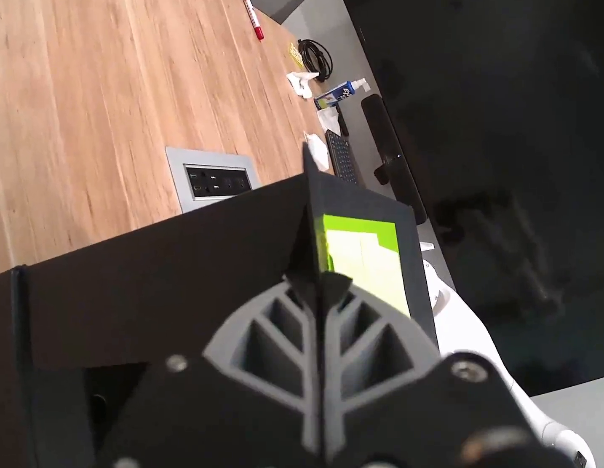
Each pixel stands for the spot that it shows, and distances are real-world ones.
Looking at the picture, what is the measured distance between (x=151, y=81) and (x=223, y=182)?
0.215 meters

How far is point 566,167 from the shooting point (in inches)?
43.27

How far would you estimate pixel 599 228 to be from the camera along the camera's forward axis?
1.076m

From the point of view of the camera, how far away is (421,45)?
4.087 ft

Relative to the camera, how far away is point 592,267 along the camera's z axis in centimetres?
109.8

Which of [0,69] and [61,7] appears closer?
[0,69]

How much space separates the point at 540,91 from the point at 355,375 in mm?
1307

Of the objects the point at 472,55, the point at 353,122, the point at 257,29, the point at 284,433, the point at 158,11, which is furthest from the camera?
the point at 353,122

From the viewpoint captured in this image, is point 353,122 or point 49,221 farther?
point 353,122

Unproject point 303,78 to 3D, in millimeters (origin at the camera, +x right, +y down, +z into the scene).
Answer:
(2, -489, 1249)

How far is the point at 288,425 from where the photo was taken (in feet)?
0.228

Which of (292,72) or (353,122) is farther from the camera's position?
(353,122)

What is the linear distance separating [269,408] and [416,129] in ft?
4.341

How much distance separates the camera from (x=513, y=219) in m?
1.187

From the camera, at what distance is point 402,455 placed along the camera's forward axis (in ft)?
0.201

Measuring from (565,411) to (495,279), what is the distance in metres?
0.503

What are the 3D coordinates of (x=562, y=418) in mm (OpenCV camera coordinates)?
(832, 616, 1247)

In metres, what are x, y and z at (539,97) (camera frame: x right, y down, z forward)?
(0.709, -0.394, 1.107)

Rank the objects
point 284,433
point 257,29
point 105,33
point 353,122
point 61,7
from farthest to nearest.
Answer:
point 353,122
point 257,29
point 105,33
point 61,7
point 284,433

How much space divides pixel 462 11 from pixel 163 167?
108.9cm

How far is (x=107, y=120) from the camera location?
0.554 meters

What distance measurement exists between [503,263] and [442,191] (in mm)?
285

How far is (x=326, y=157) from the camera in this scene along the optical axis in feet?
3.966
